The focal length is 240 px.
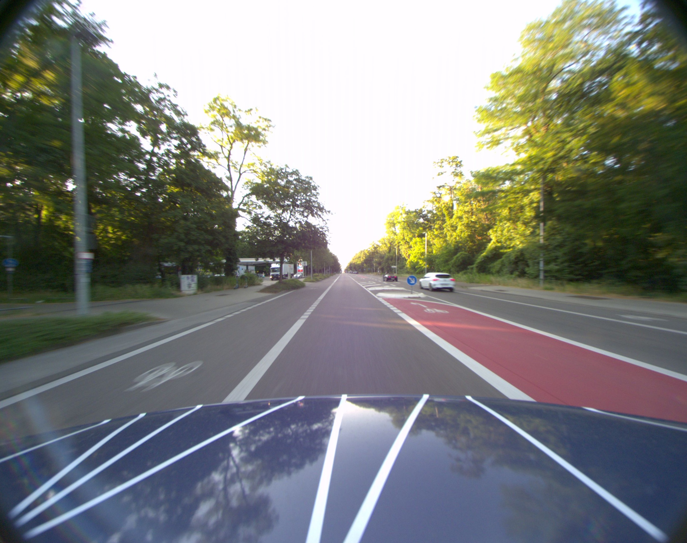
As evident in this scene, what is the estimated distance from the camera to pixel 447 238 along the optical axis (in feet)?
162

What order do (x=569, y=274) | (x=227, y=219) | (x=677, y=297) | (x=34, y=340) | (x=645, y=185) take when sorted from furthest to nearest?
(x=227, y=219) > (x=569, y=274) > (x=677, y=297) > (x=645, y=185) > (x=34, y=340)

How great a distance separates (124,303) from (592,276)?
93.2 feet

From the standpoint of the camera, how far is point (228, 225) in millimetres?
20205

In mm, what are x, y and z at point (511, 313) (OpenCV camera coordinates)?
(6264, 1484, 9047)

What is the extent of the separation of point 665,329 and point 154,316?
1691cm

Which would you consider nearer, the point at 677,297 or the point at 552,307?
the point at 552,307

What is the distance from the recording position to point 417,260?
48.6 m

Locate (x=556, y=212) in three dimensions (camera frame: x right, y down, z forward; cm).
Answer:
(1022, -298, 1166)

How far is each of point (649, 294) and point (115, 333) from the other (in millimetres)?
23409

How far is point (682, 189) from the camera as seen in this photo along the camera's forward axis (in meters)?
7.48

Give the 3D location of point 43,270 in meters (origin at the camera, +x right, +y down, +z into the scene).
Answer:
(-27.52, -0.31, 22.07)

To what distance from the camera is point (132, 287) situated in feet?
58.4

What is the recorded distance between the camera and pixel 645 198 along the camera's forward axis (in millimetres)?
8154

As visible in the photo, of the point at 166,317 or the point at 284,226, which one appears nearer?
the point at 166,317

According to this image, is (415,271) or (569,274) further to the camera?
(415,271)

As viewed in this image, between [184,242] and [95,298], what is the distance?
687 cm

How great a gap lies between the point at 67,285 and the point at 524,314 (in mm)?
32086

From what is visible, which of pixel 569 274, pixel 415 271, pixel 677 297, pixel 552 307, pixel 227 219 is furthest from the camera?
pixel 415 271

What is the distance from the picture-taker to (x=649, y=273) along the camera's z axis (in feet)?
41.2

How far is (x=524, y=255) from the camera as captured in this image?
73.2 feet

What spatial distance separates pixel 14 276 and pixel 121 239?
12.9m

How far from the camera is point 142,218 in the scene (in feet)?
55.8
